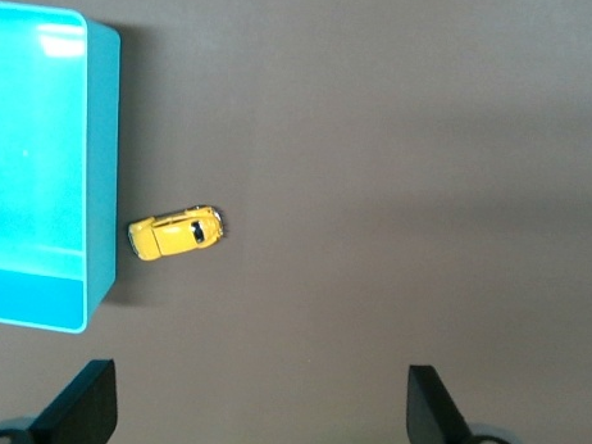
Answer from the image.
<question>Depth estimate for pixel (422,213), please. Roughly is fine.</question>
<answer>57 cm</answer>
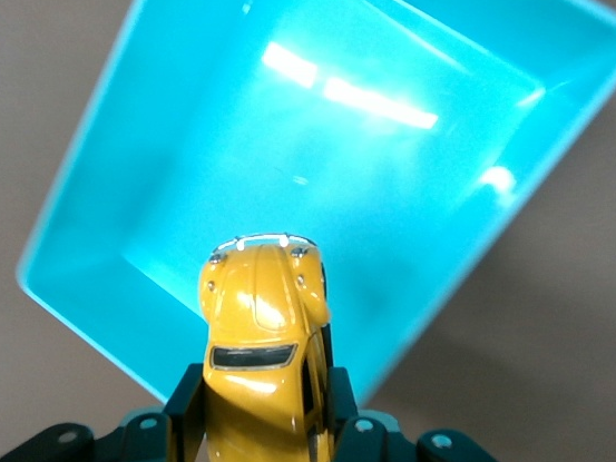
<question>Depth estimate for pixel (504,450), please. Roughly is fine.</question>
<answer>34 cm</answer>
